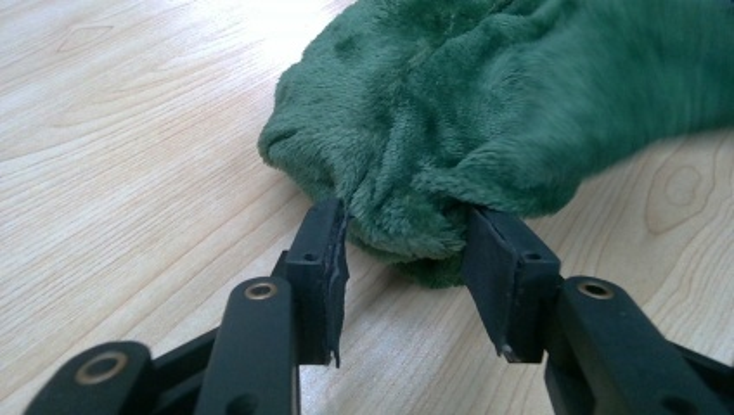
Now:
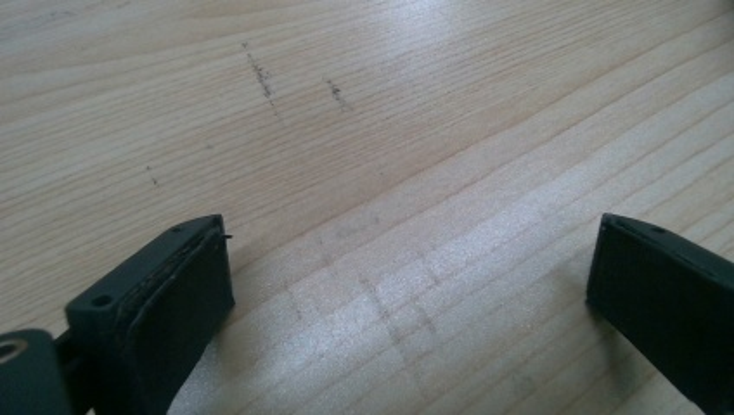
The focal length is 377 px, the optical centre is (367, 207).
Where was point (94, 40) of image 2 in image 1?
out of view
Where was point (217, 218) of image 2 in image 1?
on the gripper
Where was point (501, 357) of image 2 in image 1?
out of view
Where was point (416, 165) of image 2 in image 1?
out of view
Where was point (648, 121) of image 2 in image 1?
[173, 333]
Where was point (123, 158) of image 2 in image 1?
out of view
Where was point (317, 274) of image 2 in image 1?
out of view
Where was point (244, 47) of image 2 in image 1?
out of view
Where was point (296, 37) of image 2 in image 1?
out of view
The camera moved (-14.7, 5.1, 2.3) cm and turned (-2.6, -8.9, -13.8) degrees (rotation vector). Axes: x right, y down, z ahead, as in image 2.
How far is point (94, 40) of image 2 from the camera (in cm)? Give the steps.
Same point in image 1: out of view, so can't triangulate
Depth ≈ 14.5 cm
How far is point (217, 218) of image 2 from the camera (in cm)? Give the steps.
Same point in image 1: it moves with the camera, so can't triangulate
Depth ≈ 8.2 cm
